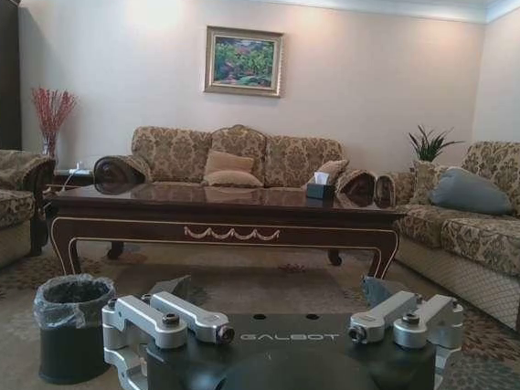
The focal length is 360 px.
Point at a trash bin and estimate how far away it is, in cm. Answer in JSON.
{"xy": [73, 326], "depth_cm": 107.1}
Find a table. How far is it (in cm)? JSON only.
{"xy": [228, 208], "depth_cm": 166.9}
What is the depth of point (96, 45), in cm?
350.6
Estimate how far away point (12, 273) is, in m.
1.999
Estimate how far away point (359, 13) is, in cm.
369.4
